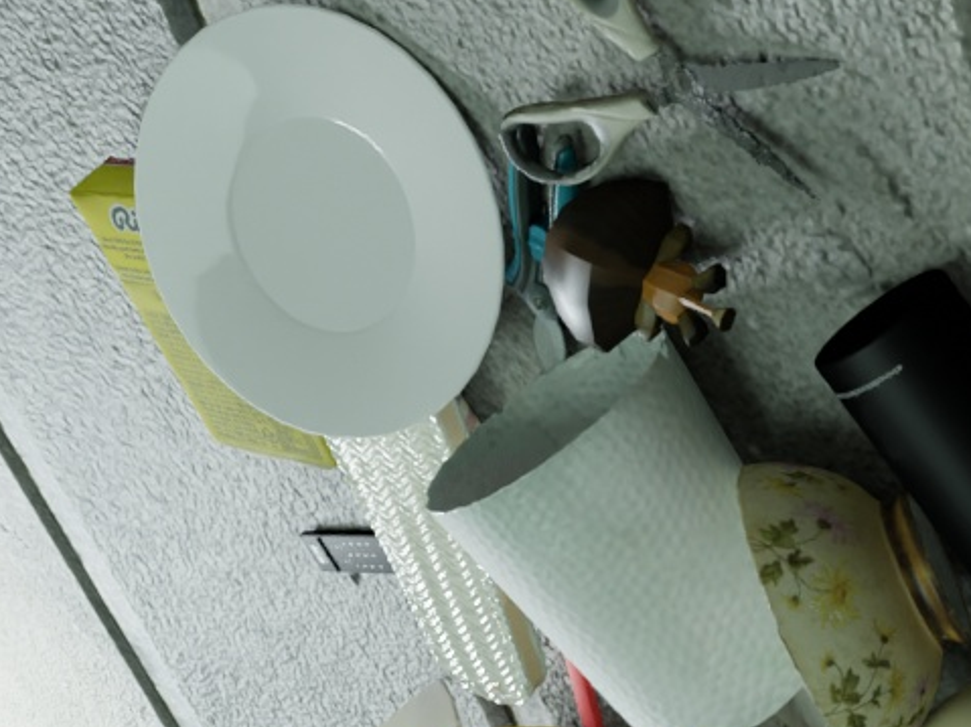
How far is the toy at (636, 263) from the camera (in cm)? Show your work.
Endpoints: (539, 269), (723, 269)
Physical span: about 7.7 cm
Apparent span = 723 - 539 = 184 px
Focal length: about 1860 px
Distance = focal length * physical span / apparent span = 1860 * 7.7 / 184 = 77.8 cm
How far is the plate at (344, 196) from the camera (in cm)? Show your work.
Endpoints: (325, 9), (327, 439)
Physical span: about 20.6 cm
Apparent span = sqrt((327 - 325)^2 + (439 - 9)^2) = 430 px
Distance = focal length * physical span / apparent span = 1860 * 20.6 / 430 = 89.1 cm
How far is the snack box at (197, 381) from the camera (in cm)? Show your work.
Endpoints: (98, 165), (307, 465)
Physical span: about 20.1 cm
Apparent span = sqrt((307 - 98)^2 + (465 - 165)^2) = 366 px
Distance = focal length * physical span / apparent span = 1860 * 20.1 / 366 = 102.1 cm
